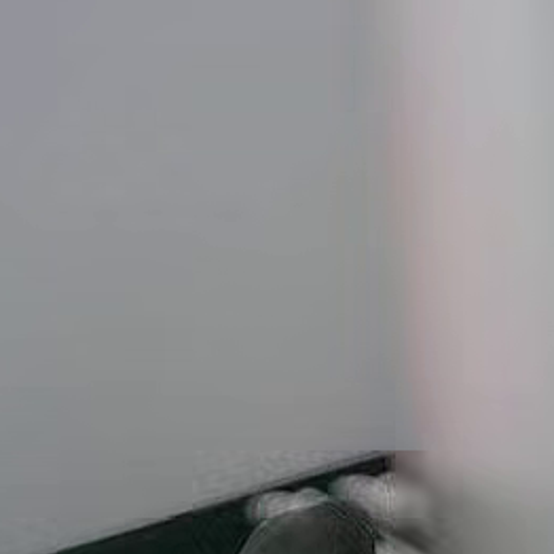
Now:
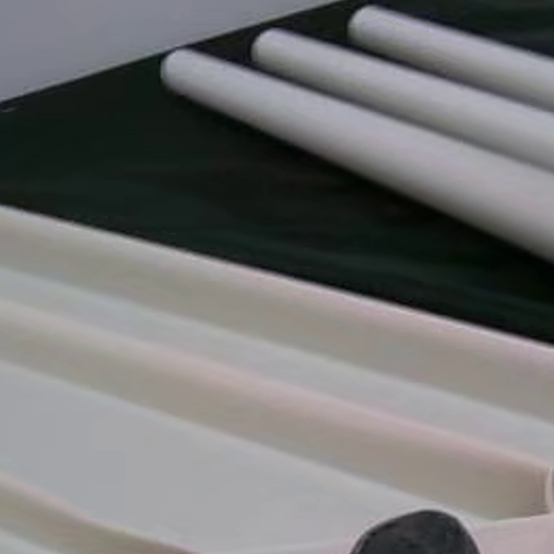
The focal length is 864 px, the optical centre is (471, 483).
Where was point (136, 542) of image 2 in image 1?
out of view
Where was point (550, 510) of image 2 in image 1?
out of view
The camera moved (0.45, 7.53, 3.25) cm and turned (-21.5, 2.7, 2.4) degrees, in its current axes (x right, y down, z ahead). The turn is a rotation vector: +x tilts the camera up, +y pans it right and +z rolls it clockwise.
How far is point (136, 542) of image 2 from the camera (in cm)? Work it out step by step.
Same point in image 1: out of view, so can't triangulate
Estimated depth ≈ 23.4 cm
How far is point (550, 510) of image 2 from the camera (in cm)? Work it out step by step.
Same point in image 1: out of view, so can't triangulate
Estimated depth ≈ 23.9 cm
